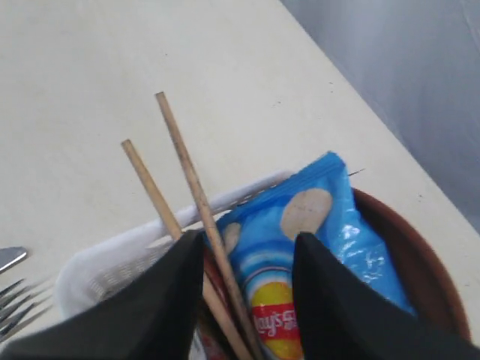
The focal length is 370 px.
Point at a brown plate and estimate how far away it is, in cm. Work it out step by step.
Location: (409, 248)
Edges: (398, 272), (434, 252)
Apparent size = √((434 - 398)² + (272 - 252)²) = 41 px
True size ≈ 1.8 cm
Distance = focal length × true size / apparent size = 370 × 1.8 / 41 = 16.2 cm
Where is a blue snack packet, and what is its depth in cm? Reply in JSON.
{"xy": [315, 217], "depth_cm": 17.2}
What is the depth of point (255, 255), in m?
0.198
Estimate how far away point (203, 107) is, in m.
0.326
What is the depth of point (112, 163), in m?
0.282
